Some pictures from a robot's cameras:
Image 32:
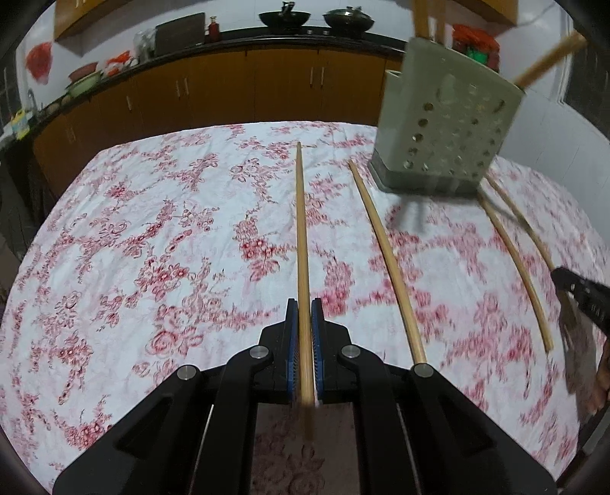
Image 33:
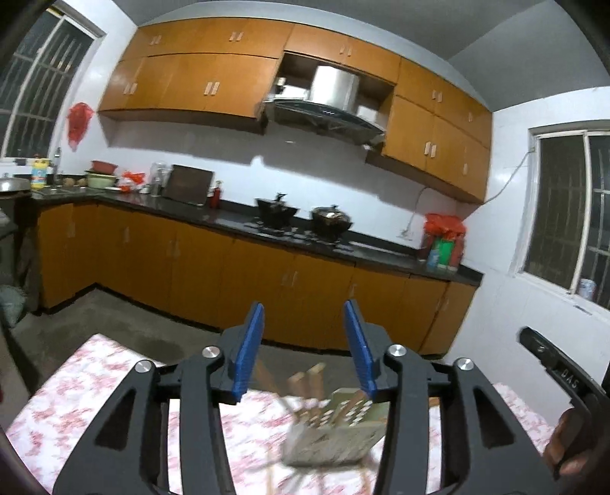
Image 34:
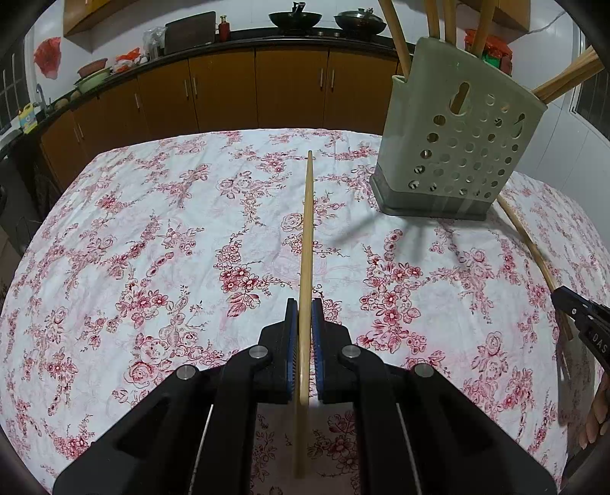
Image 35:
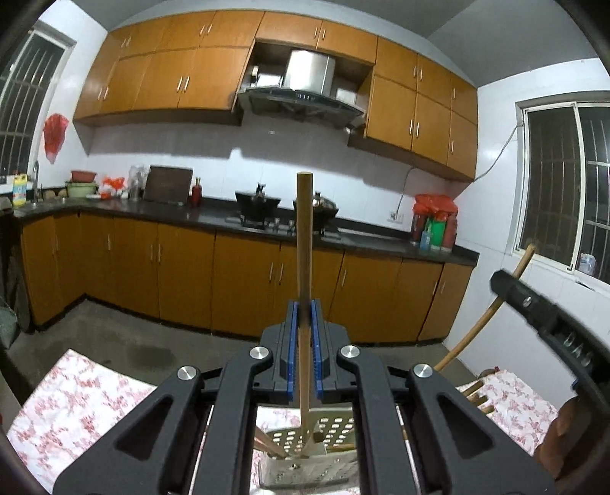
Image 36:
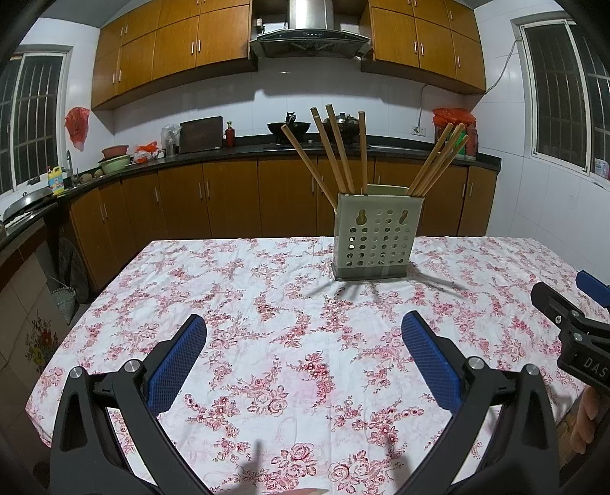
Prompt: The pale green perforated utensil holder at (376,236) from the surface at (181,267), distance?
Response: 35.5 centimeters

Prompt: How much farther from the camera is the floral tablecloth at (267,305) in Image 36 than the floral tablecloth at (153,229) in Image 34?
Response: 15.8 centimeters

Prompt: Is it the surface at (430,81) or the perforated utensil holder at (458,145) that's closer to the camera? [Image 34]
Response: The surface at (430,81)

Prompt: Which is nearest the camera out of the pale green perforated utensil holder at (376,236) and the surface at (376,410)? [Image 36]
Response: The surface at (376,410)

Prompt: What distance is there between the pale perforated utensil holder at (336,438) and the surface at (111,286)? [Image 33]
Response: 189.6 centimeters

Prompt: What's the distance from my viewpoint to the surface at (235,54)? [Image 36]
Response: 121.0 centimeters

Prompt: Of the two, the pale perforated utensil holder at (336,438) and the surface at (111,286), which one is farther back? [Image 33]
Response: The surface at (111,286)

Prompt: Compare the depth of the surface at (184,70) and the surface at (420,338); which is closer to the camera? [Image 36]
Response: The surface at (420,338)

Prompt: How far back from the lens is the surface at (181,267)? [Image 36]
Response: 40.8 centimeters

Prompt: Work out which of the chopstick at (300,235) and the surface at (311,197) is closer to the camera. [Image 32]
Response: The chopstick at (300,235)

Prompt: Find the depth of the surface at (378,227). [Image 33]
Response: 200.6 centimeters

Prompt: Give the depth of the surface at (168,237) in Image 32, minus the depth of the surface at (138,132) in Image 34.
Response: -99.2 centimeters

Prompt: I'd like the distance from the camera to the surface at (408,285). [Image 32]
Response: 14.4 centimeters

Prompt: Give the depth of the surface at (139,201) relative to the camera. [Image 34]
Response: 18.9 centimeters

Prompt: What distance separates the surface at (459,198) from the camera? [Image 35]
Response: 183.5 centimeters

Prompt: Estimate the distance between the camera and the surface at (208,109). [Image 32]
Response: 112.2 centimeters

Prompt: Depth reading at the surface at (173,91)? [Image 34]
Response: 99.0 centimeters

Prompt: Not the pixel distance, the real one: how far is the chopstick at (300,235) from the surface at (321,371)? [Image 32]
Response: 10.6 centimeters

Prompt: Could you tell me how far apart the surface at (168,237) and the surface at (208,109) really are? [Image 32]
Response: 132.8 centimeters

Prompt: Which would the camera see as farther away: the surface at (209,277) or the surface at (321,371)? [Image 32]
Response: The surface at (209,277)

